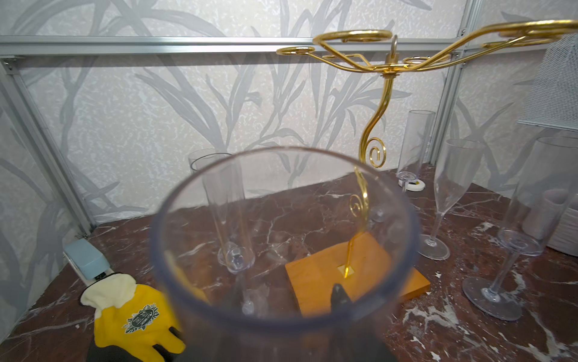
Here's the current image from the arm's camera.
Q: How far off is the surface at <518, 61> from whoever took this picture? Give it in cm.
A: 57.1
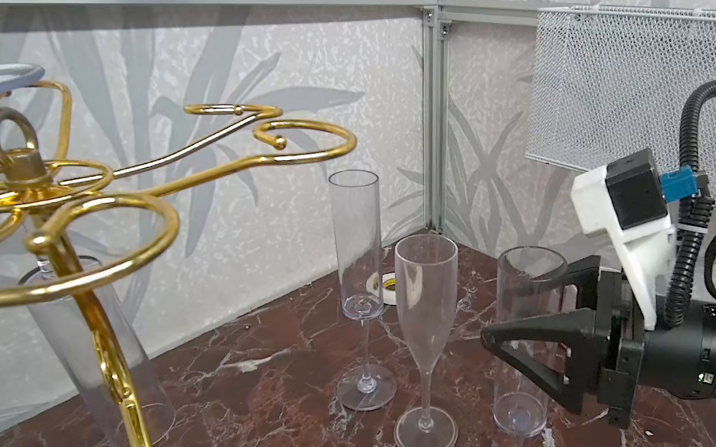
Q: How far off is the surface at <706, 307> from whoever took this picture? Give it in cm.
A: 23.6
